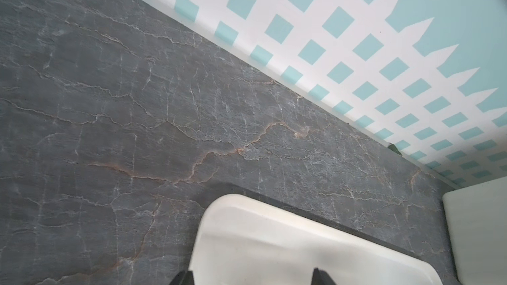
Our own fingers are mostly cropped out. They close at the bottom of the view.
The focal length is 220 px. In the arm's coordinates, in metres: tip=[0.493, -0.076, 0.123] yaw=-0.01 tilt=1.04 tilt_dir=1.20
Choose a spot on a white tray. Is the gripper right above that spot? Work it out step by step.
White tray: at (259, 248)
Going straight down, the gripper lands at: (181, 283)
Offset right in the picture ≈ 0.071 m
Offset up in the picture ≈ 0.028 m
Picture right, in the arm's axes = (cos(yaw), sin(yaw)) = (cos(-0.01), sin(-0.01)) = (1.000, -0.010)
Picture up, in the arm's axes = (-sin(yaw), cos(yaw)) = (0.010, 1.000)
Move = offset right × picture right + offset up × picture up = 0.071 × (1.000, -0.010) + 0.028 × (0.010, 1.000) = (0.071, 0.027) m
New position = tip + move = (0.493, -0.076) + (0.071, 0.027) = (0.564, -0.049) m
Length of the move = √(0.071² + 0.027²) = 0.076 m
Lined up (within 0.02 m)? 0.076 ≥ 0.02, so no
